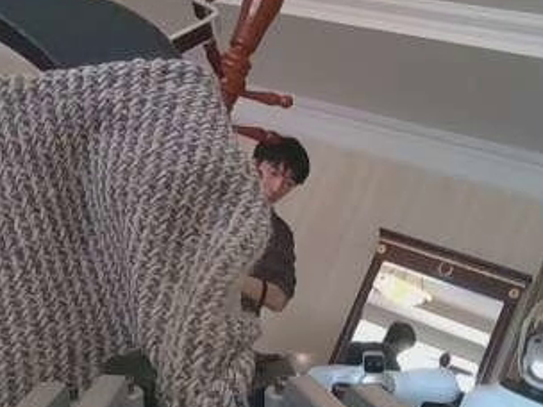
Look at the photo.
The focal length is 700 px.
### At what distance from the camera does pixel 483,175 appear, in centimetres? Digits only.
381.8

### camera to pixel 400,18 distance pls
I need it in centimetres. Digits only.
309.7

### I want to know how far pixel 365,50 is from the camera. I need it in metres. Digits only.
3.388

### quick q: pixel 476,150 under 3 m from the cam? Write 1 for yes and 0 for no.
0

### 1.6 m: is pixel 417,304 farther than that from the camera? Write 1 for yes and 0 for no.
1

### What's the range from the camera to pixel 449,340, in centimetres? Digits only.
353.0

